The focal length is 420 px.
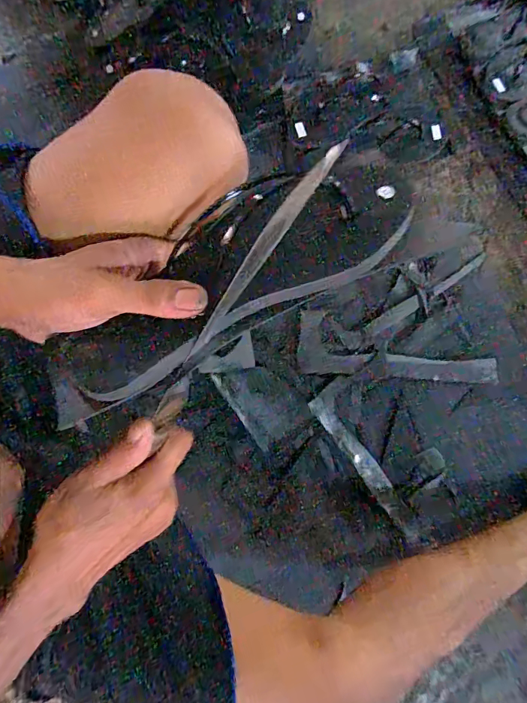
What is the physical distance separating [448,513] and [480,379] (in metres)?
0.203

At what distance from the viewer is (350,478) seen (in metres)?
0.590

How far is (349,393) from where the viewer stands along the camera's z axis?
0.631 meters

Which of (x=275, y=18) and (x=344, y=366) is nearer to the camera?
(x=344, y=366)

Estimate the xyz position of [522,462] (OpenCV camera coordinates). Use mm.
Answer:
(362, 155, 592)

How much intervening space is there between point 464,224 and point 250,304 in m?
0.372

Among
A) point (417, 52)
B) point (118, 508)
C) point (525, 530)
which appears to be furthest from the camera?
point (417, 52)

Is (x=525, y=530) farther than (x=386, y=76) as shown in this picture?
No

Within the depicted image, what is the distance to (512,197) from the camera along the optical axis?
67.6cm

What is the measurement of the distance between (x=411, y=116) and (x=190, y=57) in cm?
41.8

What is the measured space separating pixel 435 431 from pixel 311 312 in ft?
0.831

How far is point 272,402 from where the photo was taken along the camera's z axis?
617 millimetres

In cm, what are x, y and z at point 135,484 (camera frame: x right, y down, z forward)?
(-9.5, 9.8, 31.3)

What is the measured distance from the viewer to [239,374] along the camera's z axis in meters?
0.613

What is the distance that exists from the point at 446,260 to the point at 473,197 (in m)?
0.119

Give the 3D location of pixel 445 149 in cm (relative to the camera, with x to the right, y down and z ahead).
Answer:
(29.8, -33.2, 69.5)

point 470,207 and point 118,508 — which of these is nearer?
point 118,508

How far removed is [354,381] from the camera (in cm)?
63.3

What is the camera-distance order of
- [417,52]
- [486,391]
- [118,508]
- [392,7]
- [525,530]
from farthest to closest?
[392,7] > [417,52] > [486,391] > [525,530] > [118,508]

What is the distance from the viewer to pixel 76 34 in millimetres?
753

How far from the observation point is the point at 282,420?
614 millimetres

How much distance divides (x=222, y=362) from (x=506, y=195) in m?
0.525

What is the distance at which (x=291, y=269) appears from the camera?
62.4 cm
